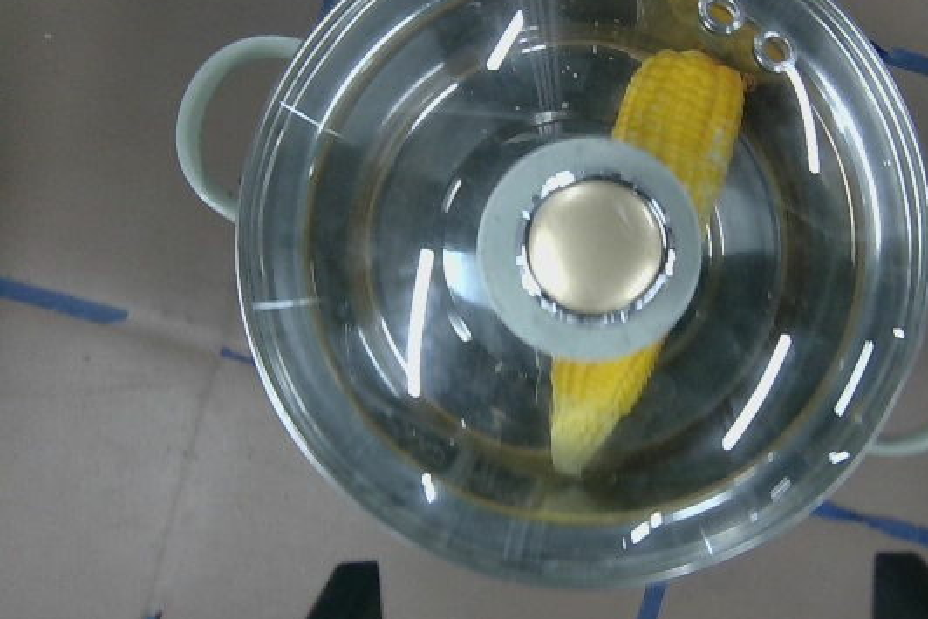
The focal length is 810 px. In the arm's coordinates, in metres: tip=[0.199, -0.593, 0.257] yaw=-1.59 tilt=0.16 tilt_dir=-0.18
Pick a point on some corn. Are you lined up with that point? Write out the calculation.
Corn: at (684, 100)
Spot straight below the gripper: (581, 442)
Gap right in the picture ≈ 0.043 m
Gap up in the picture ≈ 0.138 m
Picture right, in the arm's axes = (cos(yaw), sin(yaw)) = (cos(-1.59), sin(-1.59)) = (-0.019, -1.000)
Picture up, in the arm's axes = (-sin(yaw), cos(yaw)) = (1.000, -0.019)
Move = gap right × picture right + gap up × picture up = 0.043 × (-0.019, -1.000) + 0.138 × (1.000, -0.019) = (0.137, -0.046) m
Target = tip + move = (0.199, -0.593) + (0.137, -0.046) = (0.336, -0.639) m
Distance to move = √(0.137² + (-0.046)²) = 0.145 m
Lined up (within 0.02 m)? 0.145 ≥ 0.02, so no
